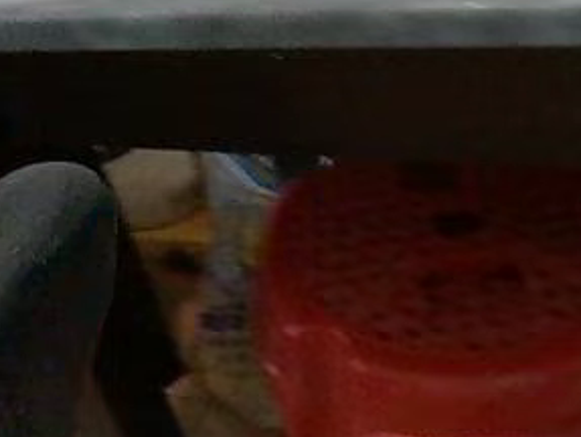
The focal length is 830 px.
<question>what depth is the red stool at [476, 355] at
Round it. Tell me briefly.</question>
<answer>I'd say 48cm.</answer>
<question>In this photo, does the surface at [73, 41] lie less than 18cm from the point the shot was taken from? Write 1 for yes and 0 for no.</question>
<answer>0</answer>
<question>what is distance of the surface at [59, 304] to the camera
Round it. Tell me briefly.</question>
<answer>Roughly 8cm from the viewpoint.</answer>
